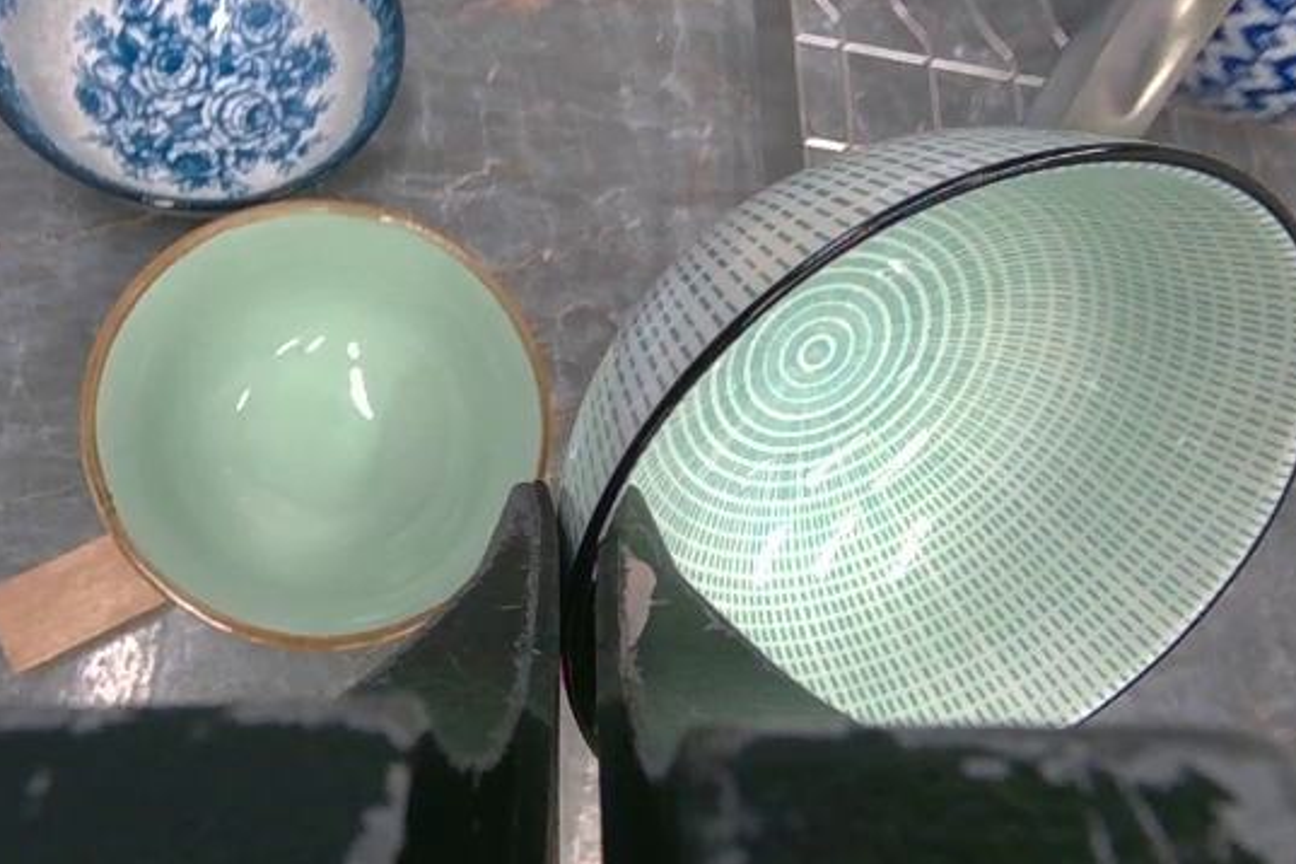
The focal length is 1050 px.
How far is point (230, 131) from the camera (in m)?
0.34
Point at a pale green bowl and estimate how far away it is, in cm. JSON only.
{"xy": [317, 428], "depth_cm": 30.8}
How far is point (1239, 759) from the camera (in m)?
0.03
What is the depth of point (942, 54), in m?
0.45
